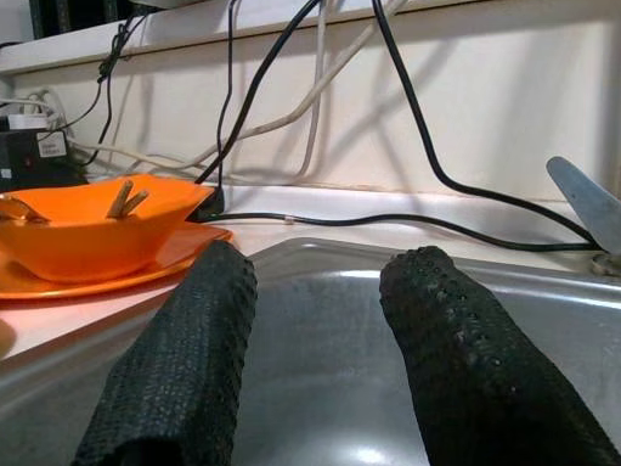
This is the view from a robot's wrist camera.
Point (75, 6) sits 0.737 m from the camera.
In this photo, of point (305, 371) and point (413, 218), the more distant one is point (413, 218).
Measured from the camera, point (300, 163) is 0.545 m away.
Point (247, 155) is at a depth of 0.585 m.
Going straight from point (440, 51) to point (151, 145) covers 0.420 m.
